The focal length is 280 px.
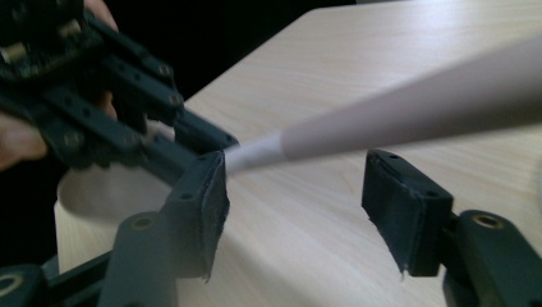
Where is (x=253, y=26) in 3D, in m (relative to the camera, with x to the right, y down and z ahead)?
(-0.089, -0.673, 1.470)

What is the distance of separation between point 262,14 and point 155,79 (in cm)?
149.4

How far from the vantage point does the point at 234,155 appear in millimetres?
142

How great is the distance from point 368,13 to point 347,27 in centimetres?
4.8

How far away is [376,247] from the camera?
0.18 m

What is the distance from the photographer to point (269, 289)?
0.19m

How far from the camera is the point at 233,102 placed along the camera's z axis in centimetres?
43.6

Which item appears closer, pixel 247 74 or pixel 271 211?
pixel 271 211

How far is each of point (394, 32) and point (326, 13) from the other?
217 mm

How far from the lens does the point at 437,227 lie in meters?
0.07

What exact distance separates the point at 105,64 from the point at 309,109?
0.759 ft

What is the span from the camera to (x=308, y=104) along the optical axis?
34.8 centimetres

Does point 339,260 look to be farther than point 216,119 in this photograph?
No

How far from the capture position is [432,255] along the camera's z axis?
74mm

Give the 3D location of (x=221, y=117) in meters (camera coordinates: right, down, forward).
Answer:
(-0.073, -0.054, 0.419)

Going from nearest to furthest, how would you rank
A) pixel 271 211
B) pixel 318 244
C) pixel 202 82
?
pixel 318 244, pixel 271 211, pixel 202 82

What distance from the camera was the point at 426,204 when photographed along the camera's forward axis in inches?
2.70

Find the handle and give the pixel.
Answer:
(408, 111)
